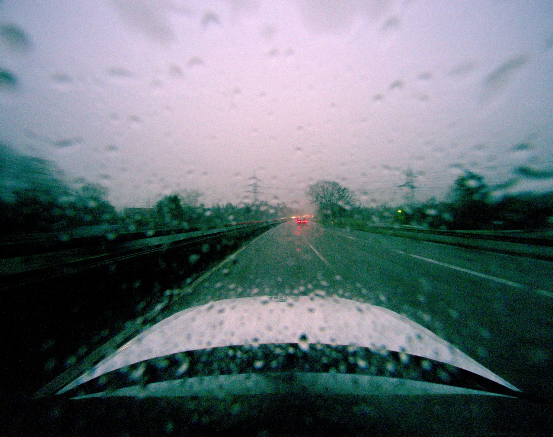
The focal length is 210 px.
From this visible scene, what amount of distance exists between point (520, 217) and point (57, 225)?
67325 mm

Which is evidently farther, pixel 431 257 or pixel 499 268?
pixel 431 257

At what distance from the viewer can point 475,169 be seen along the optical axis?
44100 mm

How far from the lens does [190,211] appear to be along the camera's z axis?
45.7m

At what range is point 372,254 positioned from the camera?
858 cm

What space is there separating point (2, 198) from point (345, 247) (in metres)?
24.4

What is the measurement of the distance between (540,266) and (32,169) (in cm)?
3006

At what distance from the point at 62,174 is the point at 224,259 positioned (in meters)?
20.9

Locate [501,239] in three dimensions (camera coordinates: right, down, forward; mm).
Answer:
(10259, 1018, 9621)

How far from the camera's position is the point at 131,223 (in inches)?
1214

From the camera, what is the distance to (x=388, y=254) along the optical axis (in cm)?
876

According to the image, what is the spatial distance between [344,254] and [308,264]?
2712mm

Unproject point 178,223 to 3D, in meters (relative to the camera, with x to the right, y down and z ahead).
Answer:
(-20.96, 1.25, 42.53)

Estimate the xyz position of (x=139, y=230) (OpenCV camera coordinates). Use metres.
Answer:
(-3.50, 0.32, 5.15)

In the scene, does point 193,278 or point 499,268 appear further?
point 499,268

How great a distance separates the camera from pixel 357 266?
21.4 ft

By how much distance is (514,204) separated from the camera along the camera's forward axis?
3689 centimetres

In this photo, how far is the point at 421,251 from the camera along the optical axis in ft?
30.9

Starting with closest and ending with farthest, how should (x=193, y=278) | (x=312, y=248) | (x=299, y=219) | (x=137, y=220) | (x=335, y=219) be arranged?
1. (x=193, y=278)
2. (x=312, y=248)
3. (x=137, y=220)
4. (x=299, y=219)
5. (x=335, y=219)

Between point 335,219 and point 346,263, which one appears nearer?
point 346,263

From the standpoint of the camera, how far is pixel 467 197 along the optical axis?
47.2 meters

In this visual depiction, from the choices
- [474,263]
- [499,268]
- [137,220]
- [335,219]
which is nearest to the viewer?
[499,268]

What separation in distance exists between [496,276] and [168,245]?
31.5 feet
